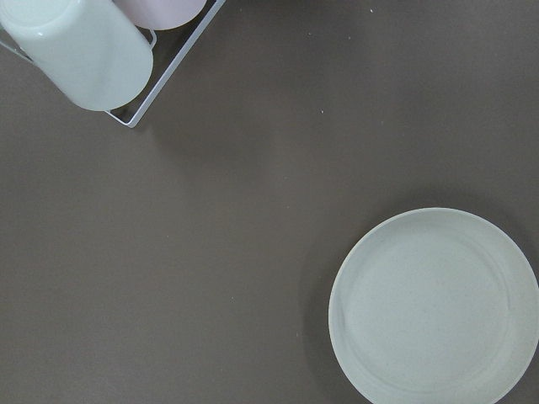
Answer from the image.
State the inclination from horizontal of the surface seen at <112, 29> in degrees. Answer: 75
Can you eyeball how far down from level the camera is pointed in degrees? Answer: 89
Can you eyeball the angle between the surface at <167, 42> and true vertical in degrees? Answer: 87
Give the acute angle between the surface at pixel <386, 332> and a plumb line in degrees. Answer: 90
